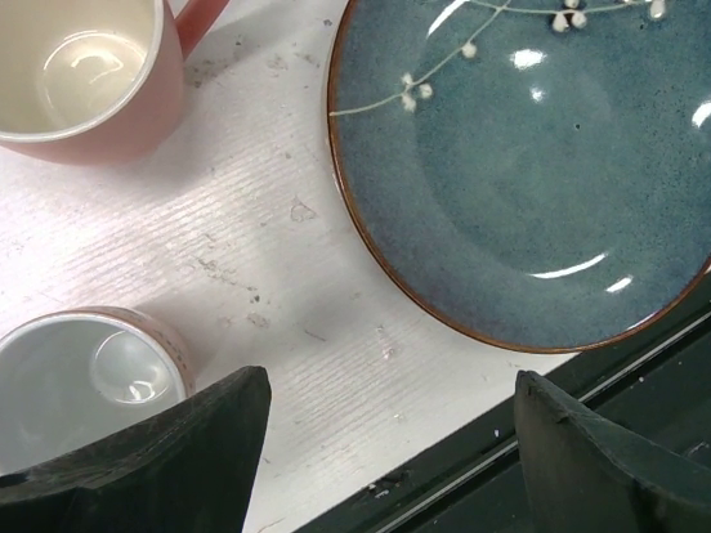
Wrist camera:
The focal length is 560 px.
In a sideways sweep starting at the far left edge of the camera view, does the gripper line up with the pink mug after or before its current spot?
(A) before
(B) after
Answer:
(A)
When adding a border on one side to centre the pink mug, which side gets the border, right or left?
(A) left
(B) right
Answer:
(A)
